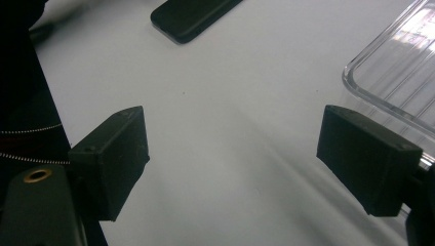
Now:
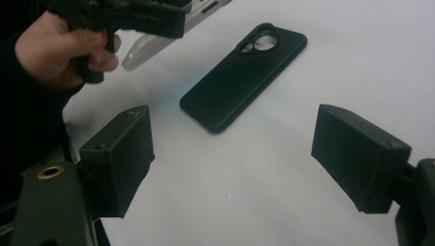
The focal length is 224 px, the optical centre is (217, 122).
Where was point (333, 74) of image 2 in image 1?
out of view
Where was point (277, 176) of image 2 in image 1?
[234, 76]
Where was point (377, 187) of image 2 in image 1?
on the gripper
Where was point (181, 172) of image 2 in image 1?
[142, 76]
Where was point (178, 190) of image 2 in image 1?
[137, 90]
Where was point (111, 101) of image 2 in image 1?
[81, 19]
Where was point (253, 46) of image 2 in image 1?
out of view
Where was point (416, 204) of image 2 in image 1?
on the gripper
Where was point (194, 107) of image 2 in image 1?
[164, 17]
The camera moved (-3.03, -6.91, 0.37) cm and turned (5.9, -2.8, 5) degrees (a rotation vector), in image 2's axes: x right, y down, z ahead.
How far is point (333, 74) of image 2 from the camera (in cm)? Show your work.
Match in image 1: out of view, so can't triangulate
Estimated depth ≈ 23.2 cm
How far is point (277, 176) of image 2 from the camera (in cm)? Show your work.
Match in image 1: (234, 76)
Lens distortion: small
Corrected for the turn = (234, 76) rotated by (-5.9, 2.8, -5) degrees = (242, 98)
Parallax in y = 98 − 176 = -78 px
Pixels from centre = 98 − 122 = -24 px
Depth = (focal length × move down − pixels from centre × move ahead) / parallax = (224 × (-6.91) − (-24) × 0.37) / (-78) = (-1547.84 − (-8.88)) / (-78) = -1538.96 / (-78) = 19.7 cm
